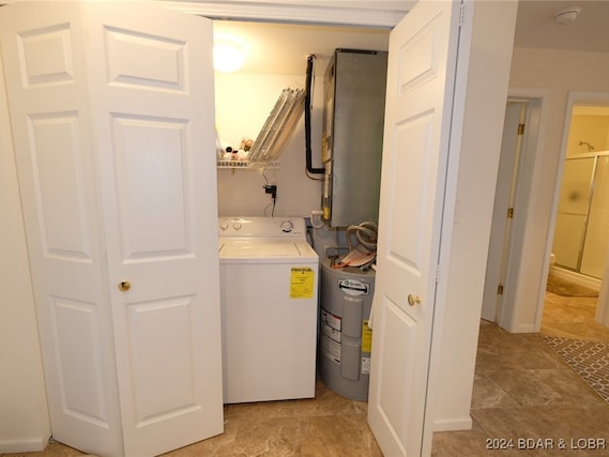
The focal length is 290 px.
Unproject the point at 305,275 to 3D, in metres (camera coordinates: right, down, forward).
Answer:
(0.00, 0.27, 1.64)

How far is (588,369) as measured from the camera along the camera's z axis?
2.16 metres

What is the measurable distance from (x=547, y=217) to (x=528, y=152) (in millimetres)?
578

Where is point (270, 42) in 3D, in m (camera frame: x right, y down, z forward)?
(-0.21, -1.12, 1.72)

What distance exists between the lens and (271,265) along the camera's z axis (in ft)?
5.30

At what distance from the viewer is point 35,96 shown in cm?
111

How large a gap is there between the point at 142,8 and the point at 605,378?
3445 millimetres

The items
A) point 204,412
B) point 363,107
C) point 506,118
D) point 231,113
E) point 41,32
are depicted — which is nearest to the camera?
point 41,32

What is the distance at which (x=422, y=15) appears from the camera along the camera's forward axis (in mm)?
1074

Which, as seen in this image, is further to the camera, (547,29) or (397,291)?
(547,29)

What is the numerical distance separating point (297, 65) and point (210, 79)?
1.04 metres

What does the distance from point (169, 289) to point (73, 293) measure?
407mm

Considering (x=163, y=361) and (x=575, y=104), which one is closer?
(x=163, y=361)

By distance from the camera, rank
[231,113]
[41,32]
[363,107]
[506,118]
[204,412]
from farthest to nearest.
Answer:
[506,118], [231,113], [363,107], [204,412], [41,32]

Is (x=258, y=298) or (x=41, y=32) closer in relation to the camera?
(x=41, y=32)

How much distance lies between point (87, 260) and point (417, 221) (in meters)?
1.35

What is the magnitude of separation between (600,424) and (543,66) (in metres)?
2.43

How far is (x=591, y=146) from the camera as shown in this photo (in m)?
4.18

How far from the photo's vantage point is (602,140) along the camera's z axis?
13.6 feet

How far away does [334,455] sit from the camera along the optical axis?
1.43 meters

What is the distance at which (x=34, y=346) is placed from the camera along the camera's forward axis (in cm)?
131

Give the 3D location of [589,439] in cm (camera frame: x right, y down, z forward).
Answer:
(152, 112, 158)

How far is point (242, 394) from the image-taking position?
67.6 inches
